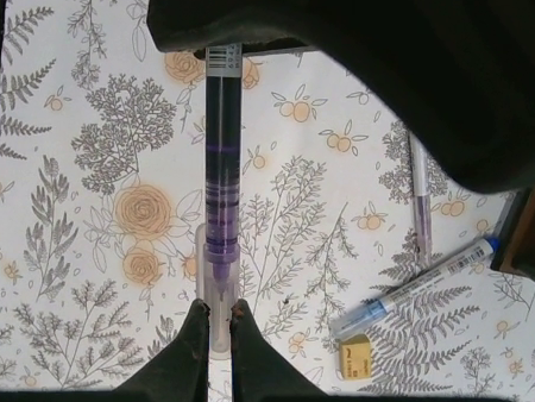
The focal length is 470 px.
From one end to the other, the yellow block is roughly 34 mm.
The range from the camera to the yellow block is 355 mm.
The true width of the yellow block is 24 mm.
